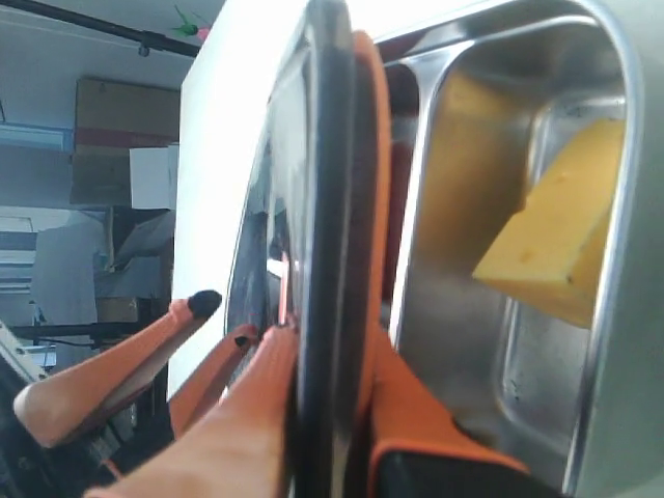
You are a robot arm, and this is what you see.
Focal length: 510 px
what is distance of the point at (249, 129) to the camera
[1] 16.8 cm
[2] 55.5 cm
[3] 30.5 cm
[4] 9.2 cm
[2] 55.5 cm
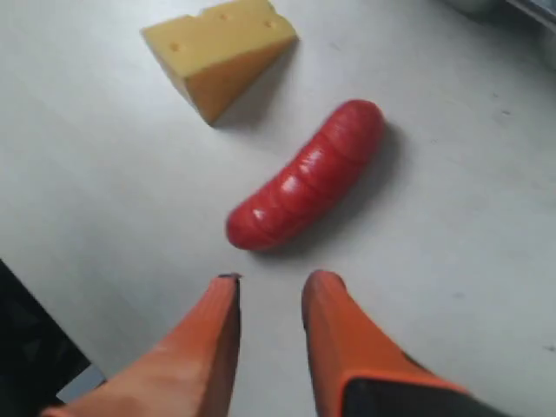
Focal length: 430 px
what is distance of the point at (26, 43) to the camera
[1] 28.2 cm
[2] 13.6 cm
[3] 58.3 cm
[1] 28.2 cm
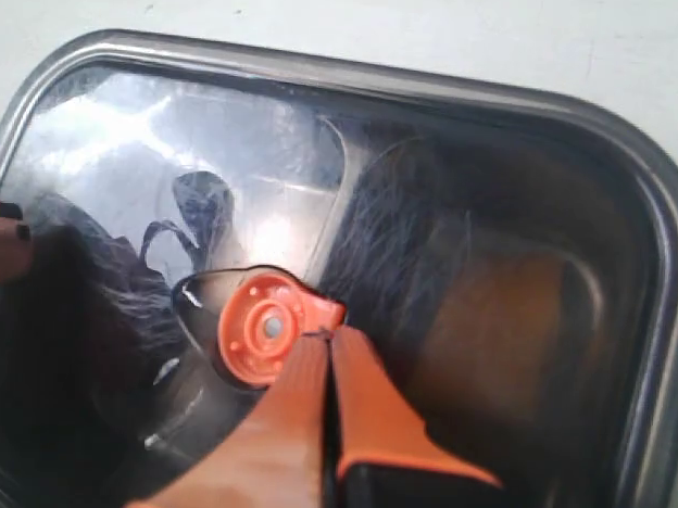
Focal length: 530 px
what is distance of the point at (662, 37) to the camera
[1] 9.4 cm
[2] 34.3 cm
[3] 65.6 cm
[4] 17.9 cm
[4] 17.9 cm
